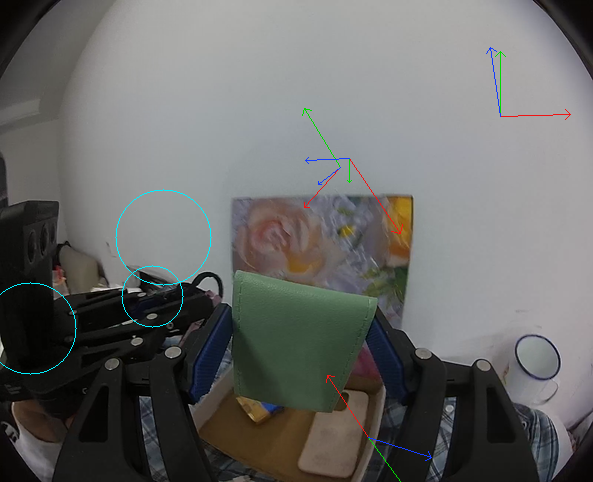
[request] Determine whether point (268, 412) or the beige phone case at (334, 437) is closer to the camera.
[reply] Looks like the beige phone case at (334, 437).
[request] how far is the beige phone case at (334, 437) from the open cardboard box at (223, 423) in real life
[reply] Somewhere around 16.8 cm.
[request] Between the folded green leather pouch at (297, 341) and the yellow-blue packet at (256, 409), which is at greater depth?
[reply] I think the yellow-blue packet.
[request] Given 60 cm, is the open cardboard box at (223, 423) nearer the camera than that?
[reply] Yes.
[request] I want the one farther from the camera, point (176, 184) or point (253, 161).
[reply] Point (176, 184).
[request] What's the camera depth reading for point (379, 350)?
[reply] Point (379, 350) sits about 8.5 cm away.
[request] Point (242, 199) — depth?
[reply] I'd say 37.3 cm.
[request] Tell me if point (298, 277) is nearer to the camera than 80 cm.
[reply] Yes.
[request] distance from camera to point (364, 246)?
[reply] That's 29.0 cm.
